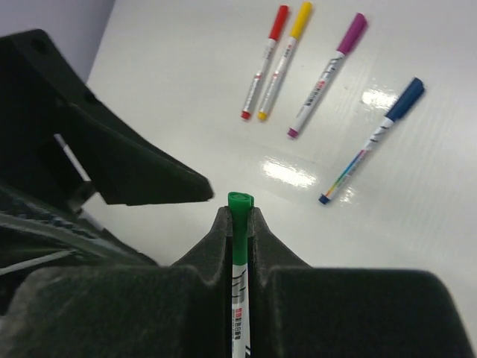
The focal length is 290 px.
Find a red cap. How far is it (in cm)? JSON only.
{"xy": [282, 14], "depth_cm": 34.5}
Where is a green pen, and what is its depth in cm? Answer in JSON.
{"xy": [241, 203], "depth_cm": 14.0}
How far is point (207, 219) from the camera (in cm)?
37.3
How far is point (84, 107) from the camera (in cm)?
14.5
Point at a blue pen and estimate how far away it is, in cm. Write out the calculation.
Pixel: (414, 89)
Endpoints: (325, 203), (421, 82)
Size in pixels = sqrt((421 - 325)^2 + (203 - 82)^2) = 154 px
Real size: about 13.8 cm
Depth = focal length * real size / size in pixels = 290 * 13.8 / 154 = 26.0 cm
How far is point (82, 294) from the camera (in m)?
0.033
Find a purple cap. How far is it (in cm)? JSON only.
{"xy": [358, 25], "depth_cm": 29.3}
